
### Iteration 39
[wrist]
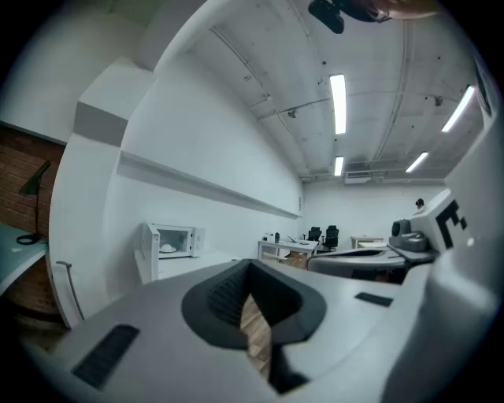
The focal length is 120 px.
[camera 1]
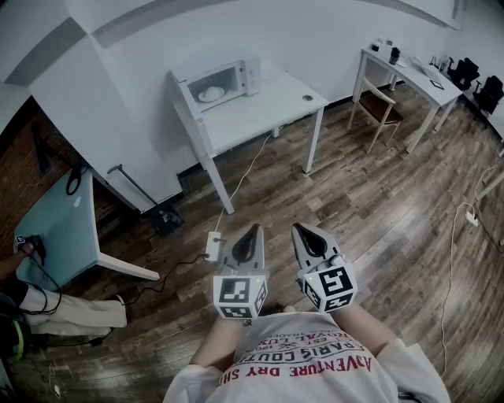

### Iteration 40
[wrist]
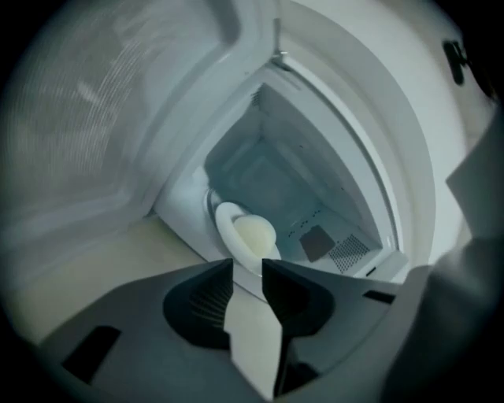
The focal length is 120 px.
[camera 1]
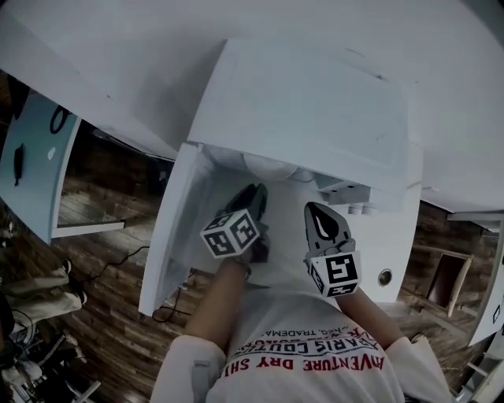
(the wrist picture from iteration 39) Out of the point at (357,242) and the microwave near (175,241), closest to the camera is the microwave near (175,241).
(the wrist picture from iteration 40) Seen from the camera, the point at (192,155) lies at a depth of 11 cm.
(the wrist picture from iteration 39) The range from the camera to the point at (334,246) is 361 cm.
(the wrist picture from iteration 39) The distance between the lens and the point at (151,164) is 77 cm.
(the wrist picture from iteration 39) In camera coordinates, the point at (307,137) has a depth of 262 cm.
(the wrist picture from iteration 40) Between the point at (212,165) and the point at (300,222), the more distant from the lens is the point at (300,222).
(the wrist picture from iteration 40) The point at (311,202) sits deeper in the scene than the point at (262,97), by 26 cm.
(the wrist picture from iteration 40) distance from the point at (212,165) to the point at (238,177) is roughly 13 cm
